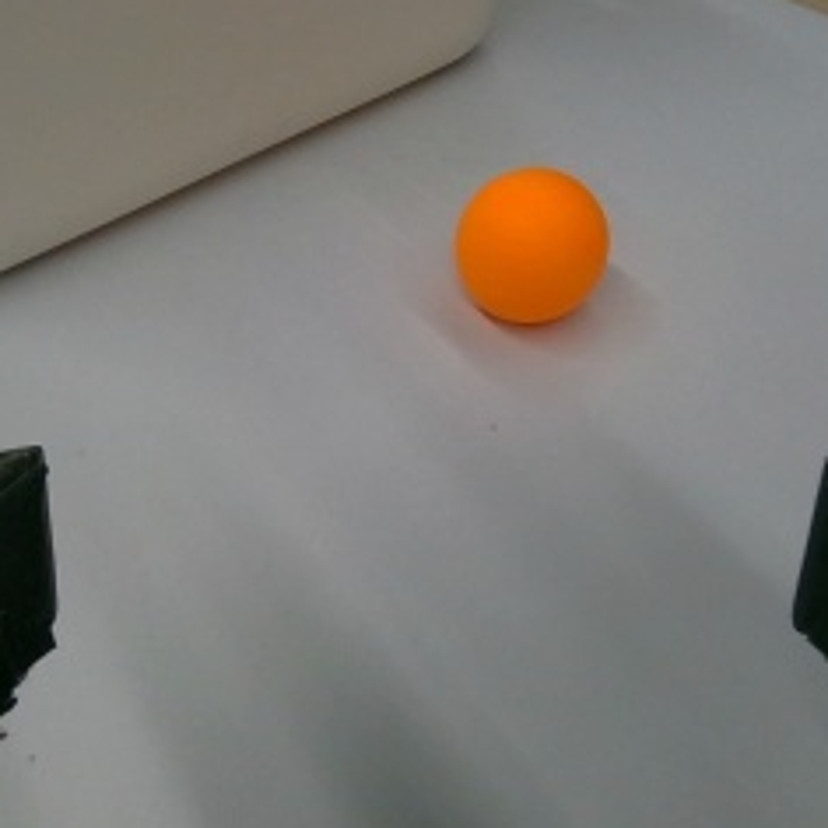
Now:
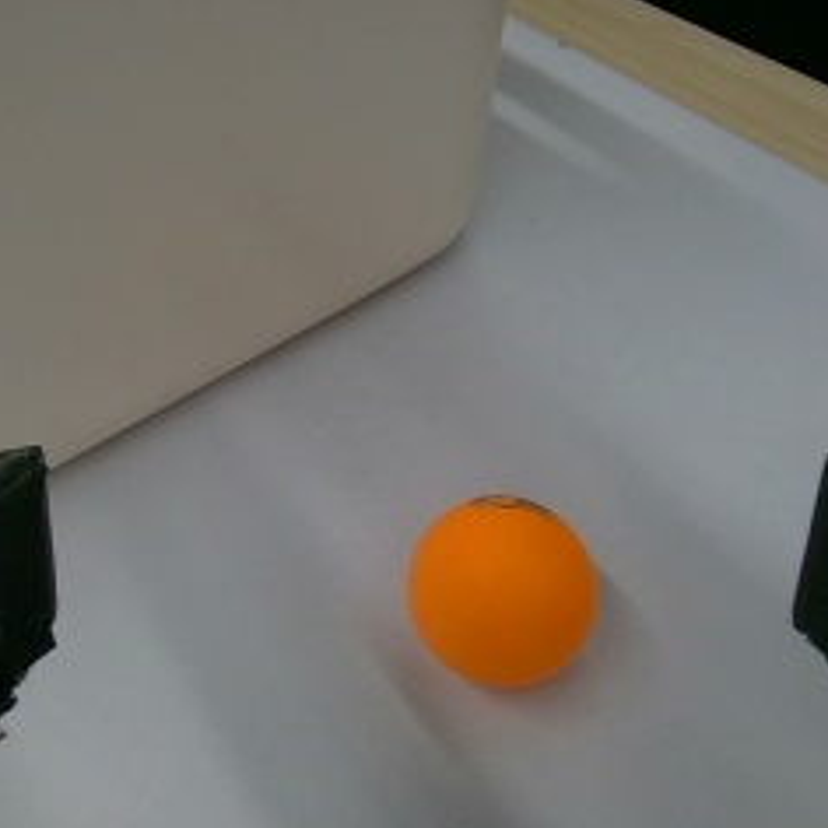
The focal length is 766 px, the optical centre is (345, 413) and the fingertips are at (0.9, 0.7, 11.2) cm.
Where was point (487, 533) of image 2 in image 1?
[527, 190]
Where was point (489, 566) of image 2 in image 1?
[530, 210]
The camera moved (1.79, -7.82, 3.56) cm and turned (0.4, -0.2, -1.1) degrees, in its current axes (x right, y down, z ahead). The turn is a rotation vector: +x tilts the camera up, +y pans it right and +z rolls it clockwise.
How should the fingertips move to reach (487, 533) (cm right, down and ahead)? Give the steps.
In image 1: (527, 190)
Lens distortion: small
Corrected for the turn = (527, 190) rotated by (-0.4, 0.2, 1.1) degrees = (534, 199)
Shift in y = 199 - 533 = -334 px
Pixels from centre = 199 - 413 = -214 px
Depth = (focal length * move down - pixels from centre * move ahead) / shift = (766 * (-7.82) - (-214) * 3.56) / (-334) = (-5990.12 - (-761.84)) / (-334) = -5228.28 / (-334) = 15.7 cm
Right of the camera = (x - centre x) * depth / focal length = (487 - 345) * 15.7 / 766 = 2.9 cm
Down from the camera = (y - centre y) * depth / focal length = (533 - 413) * 15.7 / 766 = 2.5 cm
Offset = (right, down, depth) - fingertips = (2.9, 2.5, 15.7) - (0.9, 0.7, 11.2) = (2.0, 1.8, 4.5) cm
Between the fingers? no
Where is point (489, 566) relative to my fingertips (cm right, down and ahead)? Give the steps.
In image 1: (530, 210)
Lens distortion: small
Corrected for the turn = (530, 210) rotated by (-0.4, 0.2, 1.1) degrees = (536, 219)
Shift in y = 219 - 566 = -347 px
Pixels from centre = 219 - 413 = -194 px
Depth = (focal length * move down - pixels from centre * move ahead) / shift = (766 * (-7.82) - (-194) * 3.56) / (-347) = (-5990.12 - (-690.64)) / (-347) = -5299.48 / (-347) = 15.3 cm
Right of the camera = (x - centre x) * depth / focal length = (489 - 345) * 15.3 / 766 = 2.9 cm
Down from the camera = (y - centre y) * depth / focal length = (566 - 413) * 15.3 / 766 = 3.1 cm
Offset = (right, down, depth) - fingertips = (2.9, 3.1, 15.3) - (0.9, 0.7, 11.2) = (2.0, 2.4, 4.1) cm
Between the fingers? no
